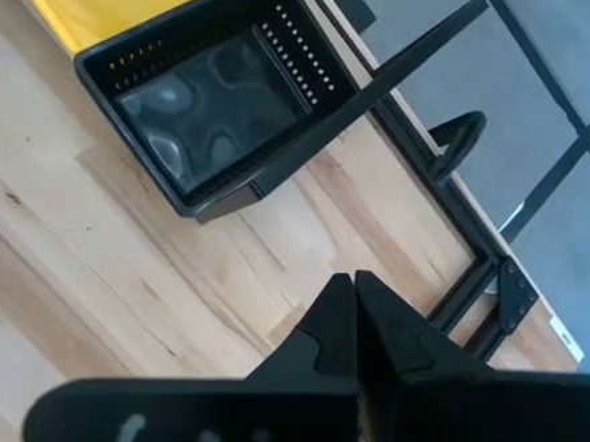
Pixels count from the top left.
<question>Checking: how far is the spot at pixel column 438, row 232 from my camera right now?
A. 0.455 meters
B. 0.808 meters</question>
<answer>A.</answer>
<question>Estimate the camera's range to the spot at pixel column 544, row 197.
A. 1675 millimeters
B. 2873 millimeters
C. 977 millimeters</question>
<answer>A.</answer>
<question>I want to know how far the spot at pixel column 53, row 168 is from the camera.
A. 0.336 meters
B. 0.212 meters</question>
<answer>A.</answer>
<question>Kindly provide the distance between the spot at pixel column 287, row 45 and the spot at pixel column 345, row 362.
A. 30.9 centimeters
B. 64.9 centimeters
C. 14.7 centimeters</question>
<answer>A.</answer>
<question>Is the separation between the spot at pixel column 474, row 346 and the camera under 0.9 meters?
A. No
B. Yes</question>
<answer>B.</answer>
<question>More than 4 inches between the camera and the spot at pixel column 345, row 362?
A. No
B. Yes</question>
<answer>A.</answer>
